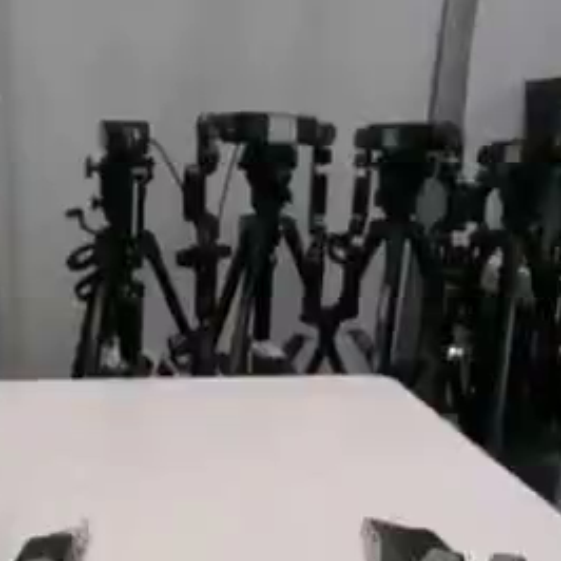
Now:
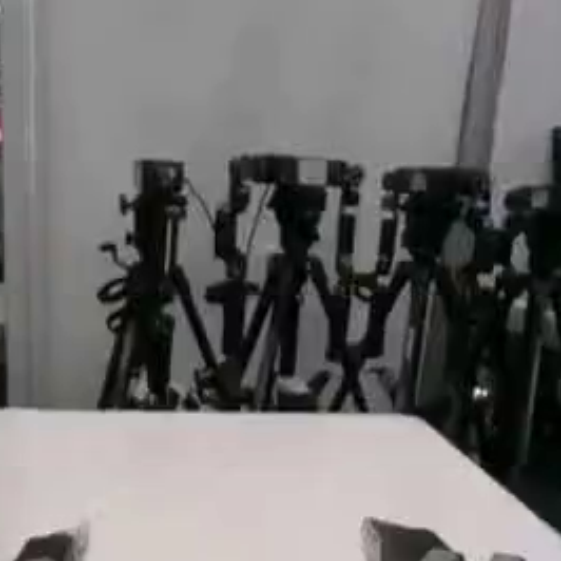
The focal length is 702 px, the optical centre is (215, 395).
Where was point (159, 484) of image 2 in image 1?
[126, 453]
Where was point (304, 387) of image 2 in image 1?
[279, 351]
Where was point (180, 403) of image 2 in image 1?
[153, 371]
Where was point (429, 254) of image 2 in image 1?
[403, 212]
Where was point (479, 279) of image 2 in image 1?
[453, 237]
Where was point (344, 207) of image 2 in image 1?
[316, 166]
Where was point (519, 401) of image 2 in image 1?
[495, 359]
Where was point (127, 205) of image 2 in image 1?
[92, 168]
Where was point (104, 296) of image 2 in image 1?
[72, 263]
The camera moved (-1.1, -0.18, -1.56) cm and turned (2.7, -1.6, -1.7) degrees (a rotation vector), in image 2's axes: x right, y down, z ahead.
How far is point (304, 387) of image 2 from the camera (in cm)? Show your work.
In image 1: (279, 351)
Lens distortion: small
With the camera's turn undone = (279, 351) rotated by (-2.7, 1.6, 1.7) degrees = (299, 386)
Parallax in x = 299 - 304 = -5 px, too small to triangulate
Estimated depth ~ 139.2 cm
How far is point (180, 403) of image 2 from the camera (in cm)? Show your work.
In image 1: (153, 371)
Lens distortion: small
With the camera's turn undone = (153, 371) rotated by (-2.7, 1.6, 1.7) degrees = (173, 403)
Parallax in x = 173 - 180 = -7 px, too small to triangulate
Estimated depth ~ 119.8 cm
